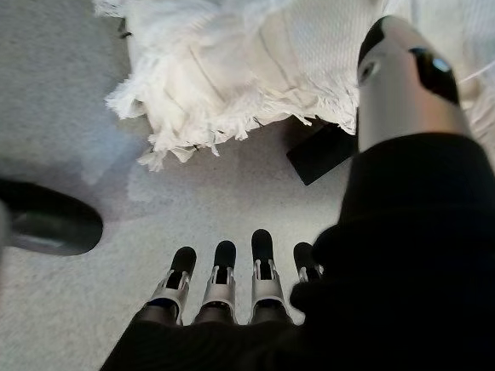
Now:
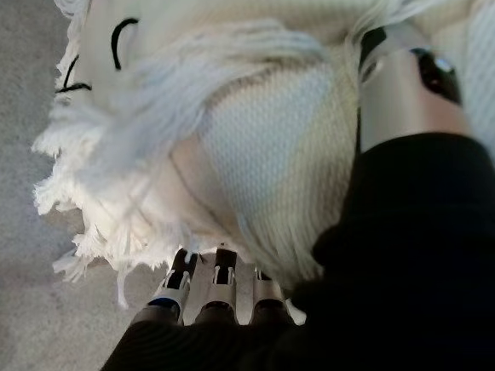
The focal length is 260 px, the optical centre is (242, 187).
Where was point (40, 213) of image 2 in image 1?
[110, 119]
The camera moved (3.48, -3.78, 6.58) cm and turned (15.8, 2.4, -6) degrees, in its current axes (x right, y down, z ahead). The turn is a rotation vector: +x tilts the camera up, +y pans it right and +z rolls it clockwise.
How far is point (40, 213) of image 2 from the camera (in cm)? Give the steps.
Match in image 1: (110, 119)
Lens distortion: small
Corrected for the turn = (110, 119) rotated by (-15.8, -2.4, 6) degrees = (106, 178)
Parallax in x = 106 - 40 = 66 px
Pixels from centre = 106 - 242 = -136 px
Depth = (focal length * move right - pixels from centre * move ahead) / parallax = (260 * 3.48 - (-136) * 6.58) / 66 = (904.8 - (-894.88)) / 66 = 1799.68 / 66 = 27.3 cm
